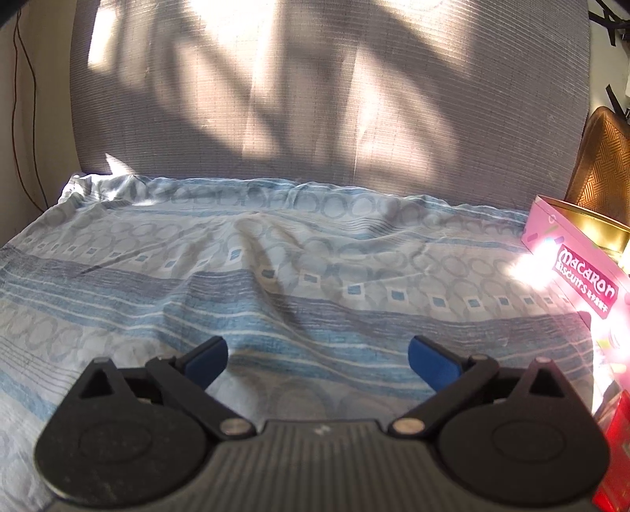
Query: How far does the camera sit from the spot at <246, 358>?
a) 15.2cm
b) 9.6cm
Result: a
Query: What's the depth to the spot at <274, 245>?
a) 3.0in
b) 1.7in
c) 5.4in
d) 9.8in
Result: d
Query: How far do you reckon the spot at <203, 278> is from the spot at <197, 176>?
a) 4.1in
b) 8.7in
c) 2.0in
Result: b
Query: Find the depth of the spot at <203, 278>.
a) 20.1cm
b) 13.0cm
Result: a
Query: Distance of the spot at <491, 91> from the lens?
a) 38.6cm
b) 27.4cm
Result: b
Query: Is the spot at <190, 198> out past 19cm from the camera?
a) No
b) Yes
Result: b
